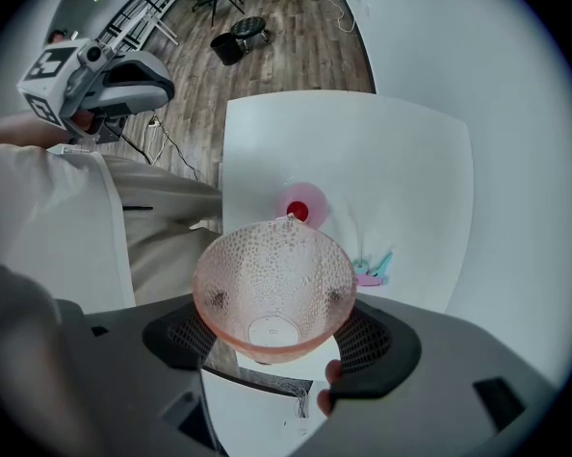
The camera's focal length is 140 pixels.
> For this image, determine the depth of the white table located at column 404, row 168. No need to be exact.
23 centimetres.
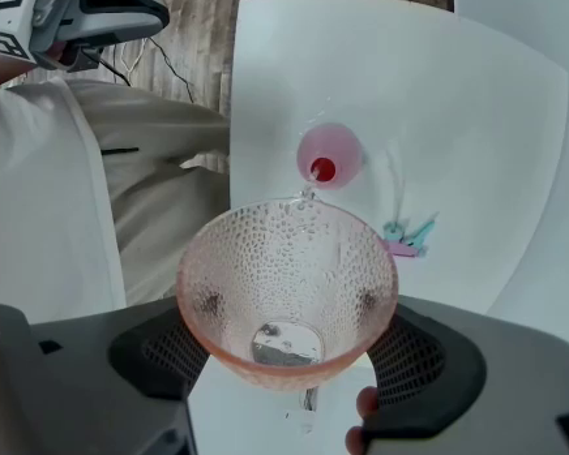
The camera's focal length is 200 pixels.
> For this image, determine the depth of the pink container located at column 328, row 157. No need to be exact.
15 centimetres.
